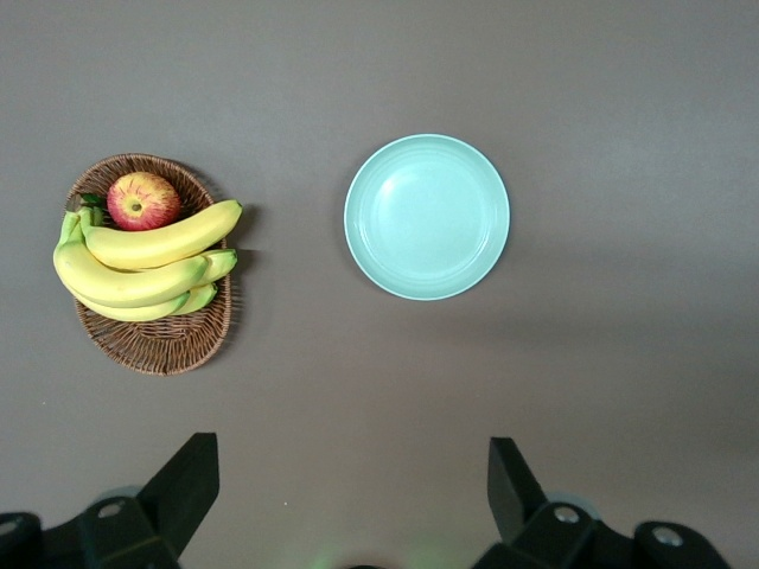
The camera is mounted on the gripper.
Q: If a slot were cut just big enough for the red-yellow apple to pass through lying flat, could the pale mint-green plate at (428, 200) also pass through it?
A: No
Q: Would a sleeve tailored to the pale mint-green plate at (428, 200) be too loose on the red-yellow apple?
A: Yes
